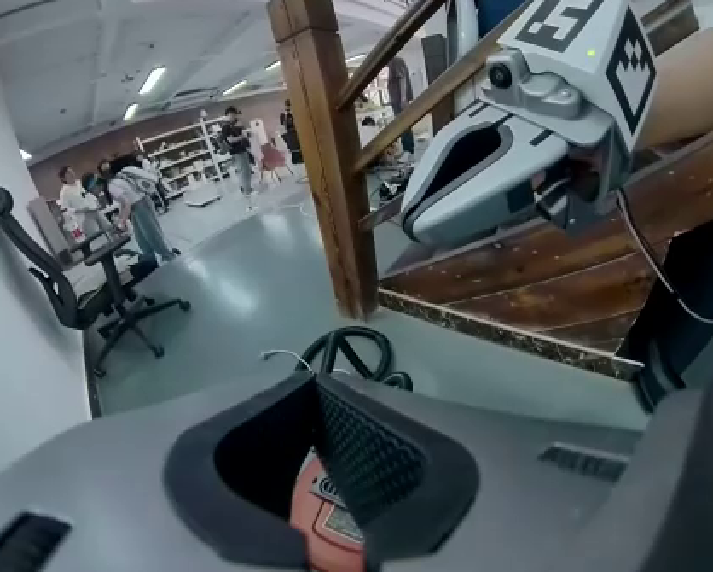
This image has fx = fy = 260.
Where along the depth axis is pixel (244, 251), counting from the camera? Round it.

2.0 m

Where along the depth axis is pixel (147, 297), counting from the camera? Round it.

1.5 m

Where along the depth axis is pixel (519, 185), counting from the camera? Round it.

0.1 m

